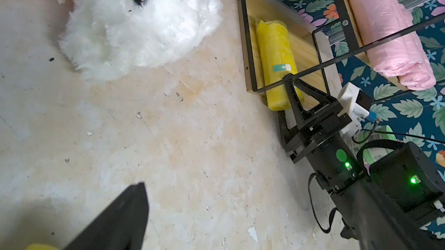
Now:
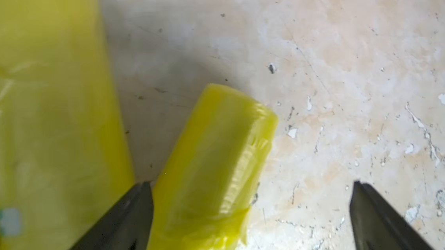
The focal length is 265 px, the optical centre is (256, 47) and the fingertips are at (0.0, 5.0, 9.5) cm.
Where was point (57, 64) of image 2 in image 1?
out of view
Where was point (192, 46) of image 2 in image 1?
[22, 196]
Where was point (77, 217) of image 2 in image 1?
out of view
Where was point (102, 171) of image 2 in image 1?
out of view
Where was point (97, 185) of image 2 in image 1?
out of view
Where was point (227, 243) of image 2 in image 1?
out of view
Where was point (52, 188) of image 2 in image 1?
out of view
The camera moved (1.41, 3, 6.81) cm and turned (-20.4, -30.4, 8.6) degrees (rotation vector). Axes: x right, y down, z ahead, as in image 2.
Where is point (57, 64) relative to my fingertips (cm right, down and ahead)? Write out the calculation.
In image 1: out of view, so can't triangulate
Estimated depth ≈ 12.0 cm
Right of the camera = (x - centre x) · depth / focal length = (57 - 256) · 12.0 / 265 = -9.0 cm
Down from the camera = (y - centre y) · depth / focal length = (64 - 47) · 12.0 / 265 = 0.8 cm
From the fingertips = (right, down, depth) - fingertips = (-9.0, 0.8, 12.0) - (0.0, 5.0, 9.5) = (-9.0, -4.2, 2.5) cm
Is that point where the fingertips would close? no
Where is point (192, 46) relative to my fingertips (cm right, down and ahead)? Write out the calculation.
In image 1: (22, 196)
Lens distortion: small, but non-square pixels can throw off triangulation
Estimated depth ≈ 18.2 cm
Right of the camera = (x - centre x) · depth / focal length = (192 - 256) · 18.2 / 265 = -4.4 cm
Down from the camera = (y - centre y) · depth / focal length = (46 - 47) · 18.2 / 265 = -0.1 cm
From the fingertips = (right, down, depth) - fingertips = (-4.4, -0.1, 18.2) - (0.0, 5.0, 9.5) = (-4.4, -5.1, 8.7) cm
Is that point where the fingertips would close? no
